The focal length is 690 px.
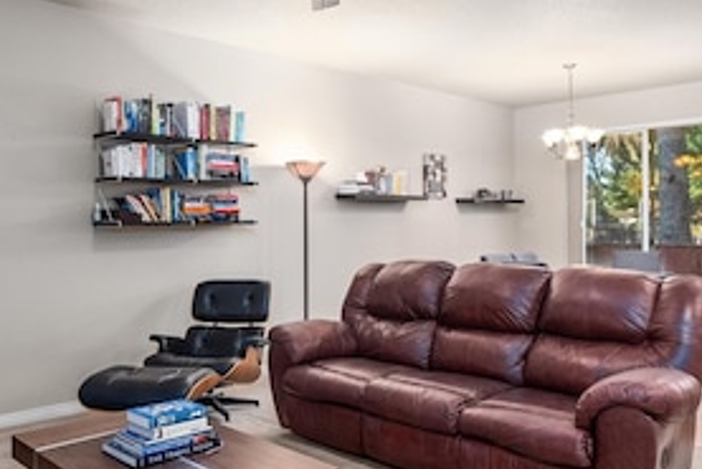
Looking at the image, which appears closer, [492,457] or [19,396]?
[492,457]

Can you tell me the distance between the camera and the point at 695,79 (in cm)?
680

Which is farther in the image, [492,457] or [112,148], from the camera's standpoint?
[112,148]

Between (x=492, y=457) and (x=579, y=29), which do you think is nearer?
(x=492, y=457)

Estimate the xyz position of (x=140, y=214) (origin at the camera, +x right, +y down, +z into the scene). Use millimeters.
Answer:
(-1362, -122, 4399)

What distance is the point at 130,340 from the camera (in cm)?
456

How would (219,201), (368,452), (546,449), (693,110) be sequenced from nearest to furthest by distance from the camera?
(546,449)
(368,452)
(219,201)
(693,110)

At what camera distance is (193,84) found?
4940mm

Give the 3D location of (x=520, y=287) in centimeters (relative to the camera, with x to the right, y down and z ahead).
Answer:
(86, 28, 359)

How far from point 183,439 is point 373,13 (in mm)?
3138

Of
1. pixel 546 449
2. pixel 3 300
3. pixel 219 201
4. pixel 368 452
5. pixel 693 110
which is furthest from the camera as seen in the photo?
pixel 693 110

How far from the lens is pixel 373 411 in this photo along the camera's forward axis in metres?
3.29

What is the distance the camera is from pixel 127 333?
14.9 ft

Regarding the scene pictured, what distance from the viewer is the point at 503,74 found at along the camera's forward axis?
254 inches

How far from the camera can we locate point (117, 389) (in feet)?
11.2

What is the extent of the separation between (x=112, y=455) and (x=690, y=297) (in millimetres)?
2504

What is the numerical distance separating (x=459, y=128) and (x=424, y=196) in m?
1.02

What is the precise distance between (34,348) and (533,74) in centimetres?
477

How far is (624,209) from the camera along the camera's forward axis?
24.6 ft

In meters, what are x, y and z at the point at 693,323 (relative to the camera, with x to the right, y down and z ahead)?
(1.47, 0.39, 3.07)

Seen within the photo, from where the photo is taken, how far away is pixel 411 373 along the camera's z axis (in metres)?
3.53

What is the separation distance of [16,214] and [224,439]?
231cm

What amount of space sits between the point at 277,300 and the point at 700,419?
3065 mm
